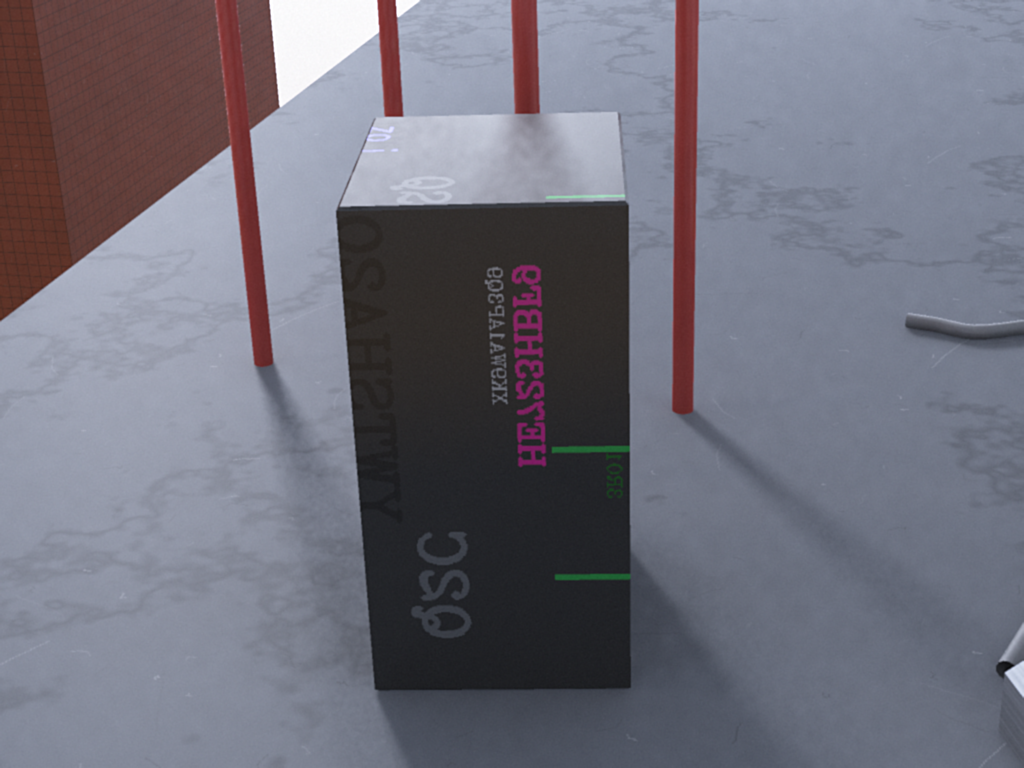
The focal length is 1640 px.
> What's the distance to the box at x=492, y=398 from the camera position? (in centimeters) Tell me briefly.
Roughly 37.6 cm from the viewpoint.
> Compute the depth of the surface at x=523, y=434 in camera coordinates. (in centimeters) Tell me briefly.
About 38.0 cm from the camera.
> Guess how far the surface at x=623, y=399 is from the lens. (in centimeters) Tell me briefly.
37.5 cm from the camera.
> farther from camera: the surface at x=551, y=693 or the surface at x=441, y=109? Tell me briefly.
The more distant is the surface at x=441, y=109.
